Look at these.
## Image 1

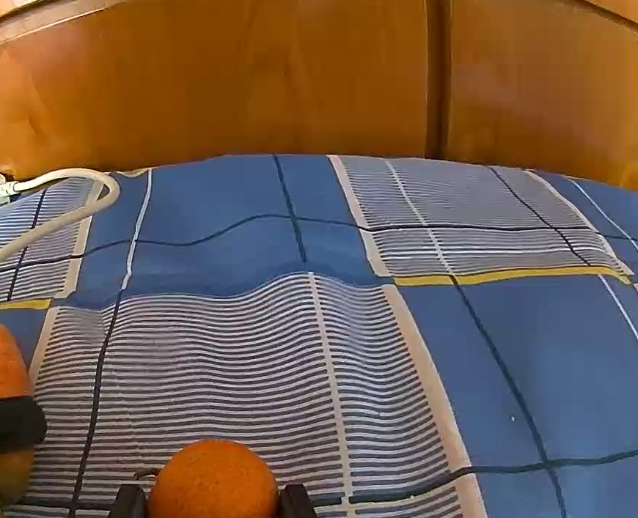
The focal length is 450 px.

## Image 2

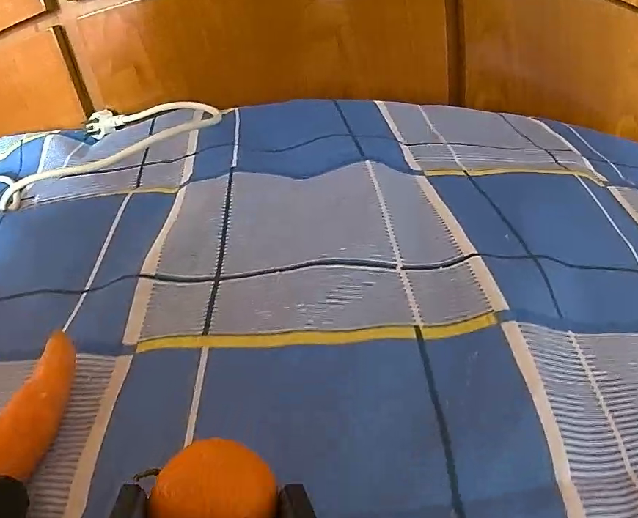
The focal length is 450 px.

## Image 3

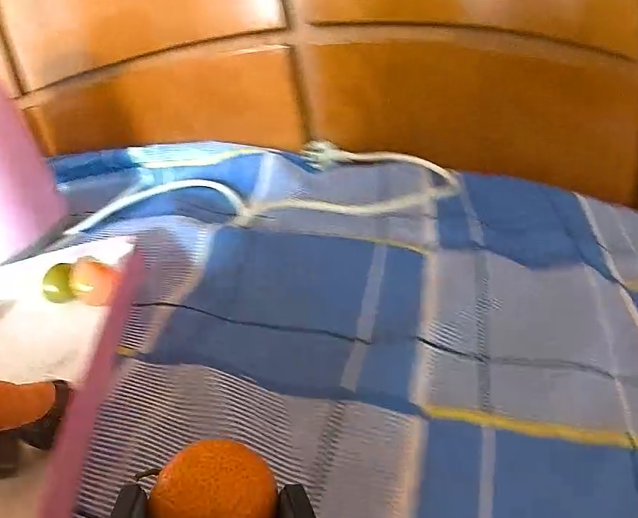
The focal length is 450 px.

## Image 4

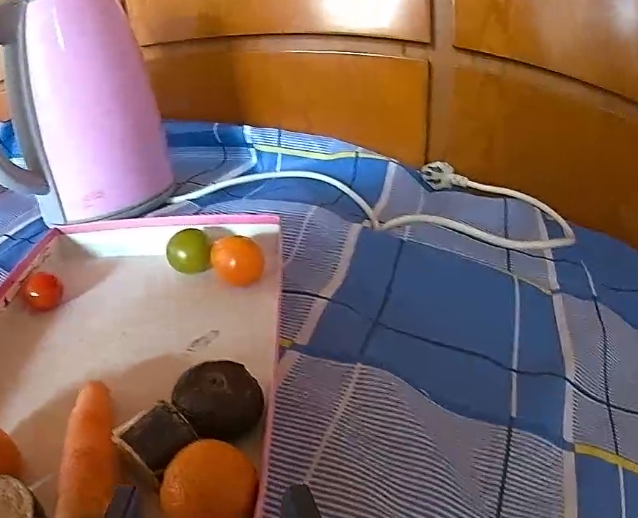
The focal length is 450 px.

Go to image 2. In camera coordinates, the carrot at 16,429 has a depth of 13.1 cm.
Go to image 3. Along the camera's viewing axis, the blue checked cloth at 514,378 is 23.9 cm out.
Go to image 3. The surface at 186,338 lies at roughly 27.6 cm from the camera.
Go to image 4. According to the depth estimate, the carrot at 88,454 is 14.9 cm from the camera.
